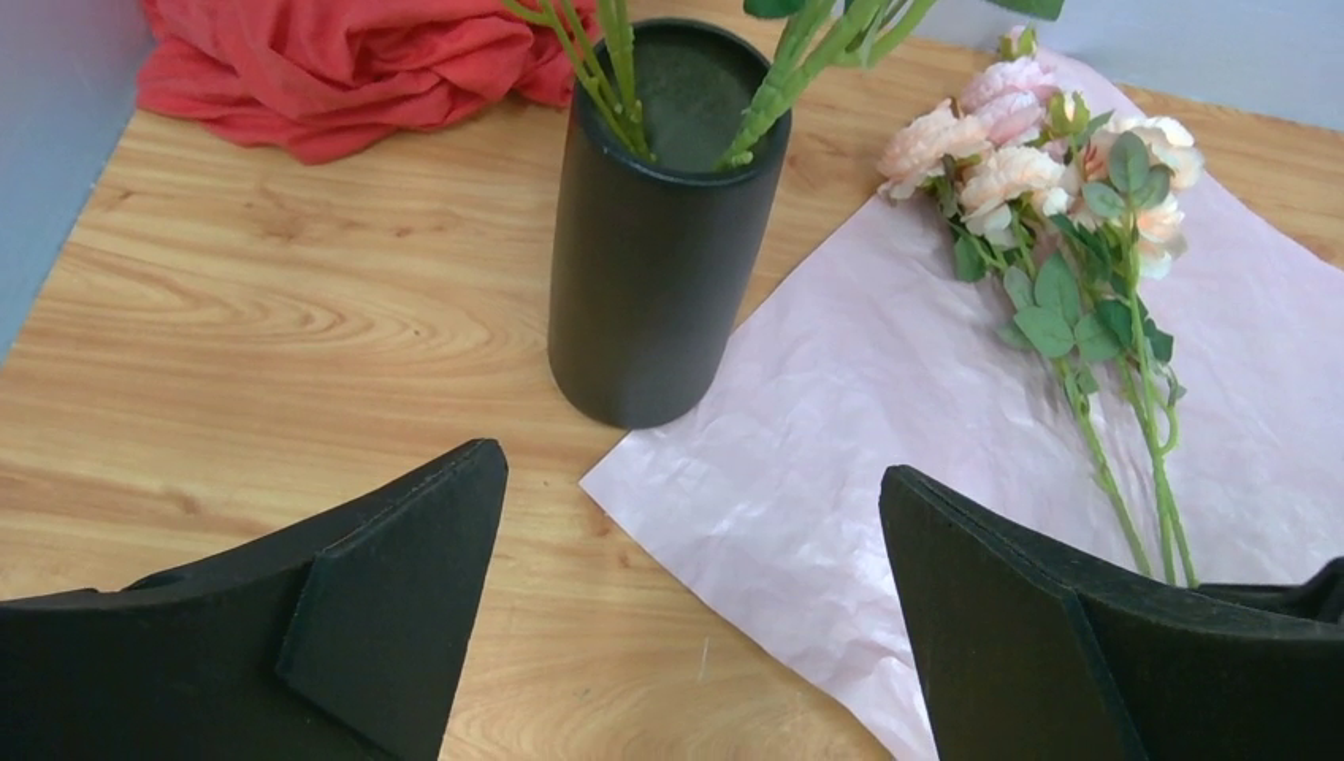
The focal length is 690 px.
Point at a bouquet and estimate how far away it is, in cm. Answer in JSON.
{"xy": [1051, 181], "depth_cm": 43.6}
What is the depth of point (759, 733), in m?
0.349
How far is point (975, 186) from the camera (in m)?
0.438
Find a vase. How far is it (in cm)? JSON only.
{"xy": [660, 222], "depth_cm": 22.4}
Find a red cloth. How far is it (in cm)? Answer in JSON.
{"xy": [300, 75], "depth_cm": 37.4}
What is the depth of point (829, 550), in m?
0.384
